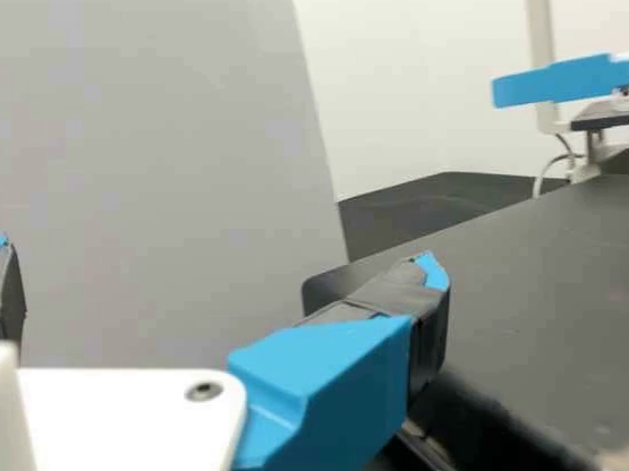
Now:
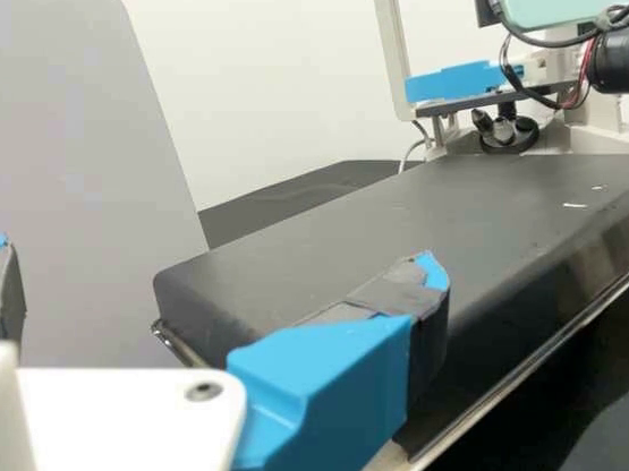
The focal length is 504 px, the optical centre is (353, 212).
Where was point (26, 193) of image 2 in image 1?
[188, 185]
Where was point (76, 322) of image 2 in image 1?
[220, 321]
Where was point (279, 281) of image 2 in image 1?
[456, 306]
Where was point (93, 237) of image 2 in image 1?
[243, 235]
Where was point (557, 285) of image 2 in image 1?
out of view
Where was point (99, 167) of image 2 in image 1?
[254, 164]
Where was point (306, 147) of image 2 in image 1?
[408, 156]
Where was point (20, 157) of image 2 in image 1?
[186, 149]
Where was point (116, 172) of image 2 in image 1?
[268, 170]
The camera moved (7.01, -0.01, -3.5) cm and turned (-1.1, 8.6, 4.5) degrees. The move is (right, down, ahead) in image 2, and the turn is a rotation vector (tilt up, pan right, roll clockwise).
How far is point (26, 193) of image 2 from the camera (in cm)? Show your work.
Same point in image 1: (188, 185)
Lens distortion: too large to triangulate
Depth: about 40.2 cm
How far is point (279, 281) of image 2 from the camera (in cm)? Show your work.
Same point in image 1: (456, 306)
Lens distortion: small
Corrected for the turn = (456, 306) rotated by (1.1, -8.6, -4.5) degrees = (385, 289)
Shift in x = 385 - 279 = 106 px
Pixels from centre = 385 - 353 = 32 px
Depth = (focal length * move right - pixels from centre * move ahead) / shift = (504 * 7.01 - 32 * (-3.5)) / 106 = (3533.04 - (-112)) / 106 = 3645.04 / 106 = 34.4 cm
